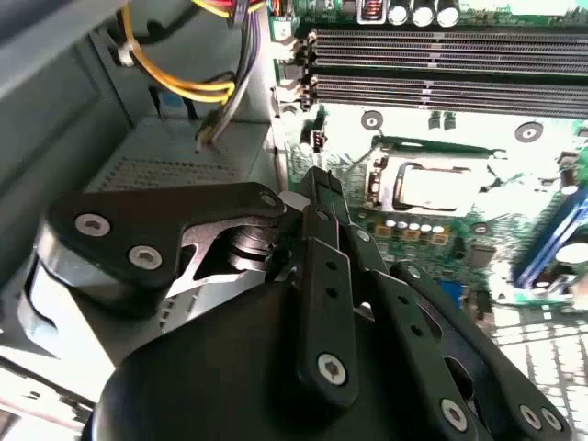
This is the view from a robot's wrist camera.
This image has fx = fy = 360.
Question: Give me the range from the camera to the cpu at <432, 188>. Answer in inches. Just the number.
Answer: 8.3

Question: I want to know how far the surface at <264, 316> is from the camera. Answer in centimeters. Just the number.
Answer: 7.8

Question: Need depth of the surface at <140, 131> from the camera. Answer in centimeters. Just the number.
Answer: 23.0

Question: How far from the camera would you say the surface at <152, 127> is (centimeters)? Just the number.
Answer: 23.1

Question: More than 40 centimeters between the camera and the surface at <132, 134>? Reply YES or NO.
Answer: NO

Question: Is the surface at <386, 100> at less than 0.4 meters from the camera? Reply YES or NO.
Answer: YES

